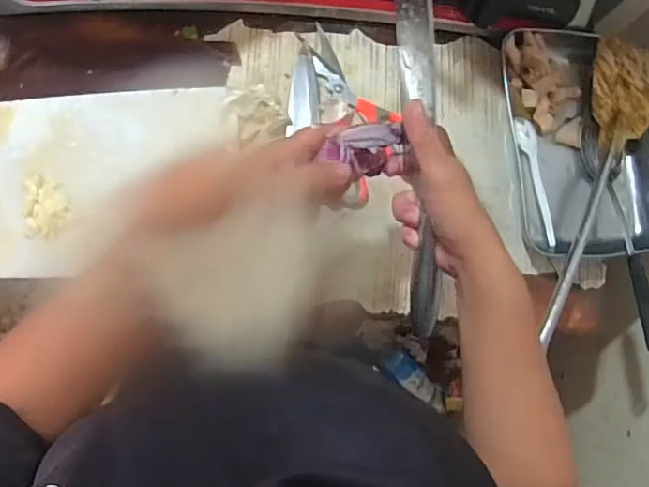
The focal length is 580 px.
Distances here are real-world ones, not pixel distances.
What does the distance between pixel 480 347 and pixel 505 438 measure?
6.7 centimetres

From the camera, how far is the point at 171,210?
0.364m

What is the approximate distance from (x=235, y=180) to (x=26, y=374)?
0.185 m

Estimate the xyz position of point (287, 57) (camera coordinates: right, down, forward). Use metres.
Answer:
(-0.036, -0.201, 0.608)

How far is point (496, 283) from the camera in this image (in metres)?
0.380

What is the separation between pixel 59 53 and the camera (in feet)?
1.920

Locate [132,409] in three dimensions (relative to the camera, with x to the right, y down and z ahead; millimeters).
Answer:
(-95, 85, 272)

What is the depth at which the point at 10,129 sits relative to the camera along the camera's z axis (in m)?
0.556

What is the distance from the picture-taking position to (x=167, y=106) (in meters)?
0.579

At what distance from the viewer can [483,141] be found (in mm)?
628

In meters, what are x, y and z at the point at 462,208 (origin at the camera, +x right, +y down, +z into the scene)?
(0.094, -0.024, 0.384)

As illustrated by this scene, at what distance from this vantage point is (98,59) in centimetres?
58.7

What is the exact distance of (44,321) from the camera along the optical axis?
1.079 feet

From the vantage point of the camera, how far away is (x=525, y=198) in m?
0.616
